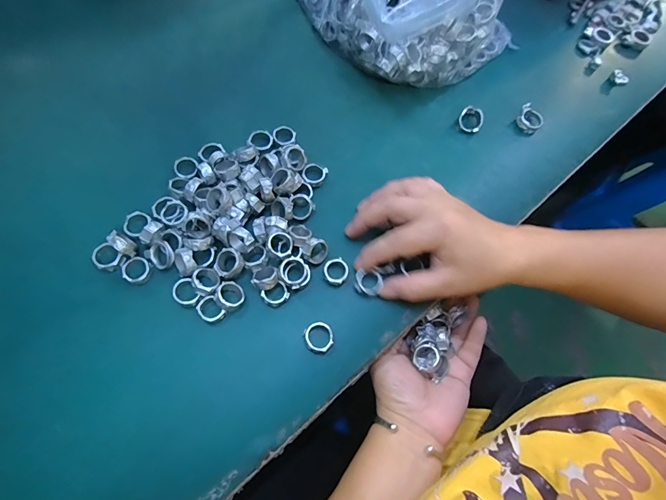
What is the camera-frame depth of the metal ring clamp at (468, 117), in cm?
38.0
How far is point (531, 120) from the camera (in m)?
0.382
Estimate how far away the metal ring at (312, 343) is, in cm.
28.5
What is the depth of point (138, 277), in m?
0.285
